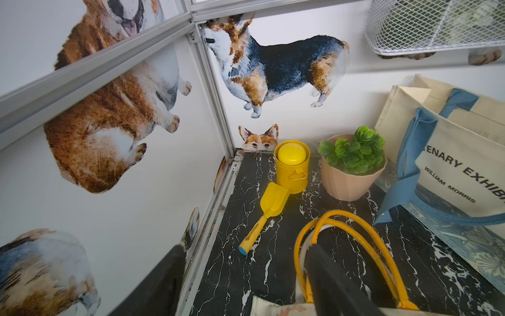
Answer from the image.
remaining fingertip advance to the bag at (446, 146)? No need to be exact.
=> 0.21 meters
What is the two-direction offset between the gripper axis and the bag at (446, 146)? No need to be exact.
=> Right by 0.34 meters, then down by 0.04 meters
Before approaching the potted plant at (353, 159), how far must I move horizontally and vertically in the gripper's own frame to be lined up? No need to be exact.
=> Right by 0.23 meters, then down by 0.09 meters
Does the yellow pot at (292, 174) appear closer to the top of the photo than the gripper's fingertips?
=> Yes
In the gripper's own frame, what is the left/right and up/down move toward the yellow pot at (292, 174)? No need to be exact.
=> Right by 0.11 meters, then down by 0.16 meters
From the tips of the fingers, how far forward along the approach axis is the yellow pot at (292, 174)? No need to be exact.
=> 0.32 meters
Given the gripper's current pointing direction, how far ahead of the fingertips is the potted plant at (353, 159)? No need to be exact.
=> 0.27 meters
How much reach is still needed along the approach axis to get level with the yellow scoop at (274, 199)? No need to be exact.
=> 0.32 meters
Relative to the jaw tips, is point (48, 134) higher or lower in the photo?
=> Higher
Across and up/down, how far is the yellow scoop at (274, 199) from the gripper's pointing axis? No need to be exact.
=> Right by 0.07 meters, then down by 0.23 meters
